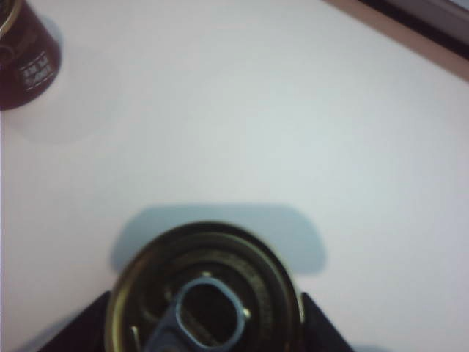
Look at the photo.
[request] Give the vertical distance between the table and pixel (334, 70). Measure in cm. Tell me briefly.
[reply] Relative to the table, the height of pixel (334, 70) is 0.0 cm.
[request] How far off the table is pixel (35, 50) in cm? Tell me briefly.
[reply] Measured up from the table, pixel (35, 50) is at 2.1 cm.
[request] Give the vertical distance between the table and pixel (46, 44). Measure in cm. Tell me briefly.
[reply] Measured up from the table, pixel (46, 44) is at 1.7 cm.
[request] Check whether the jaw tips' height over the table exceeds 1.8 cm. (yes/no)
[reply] yes
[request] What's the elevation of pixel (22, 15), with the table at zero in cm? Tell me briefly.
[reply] Measured up from the table, pixel (22, 15) is at 3.5 cm.
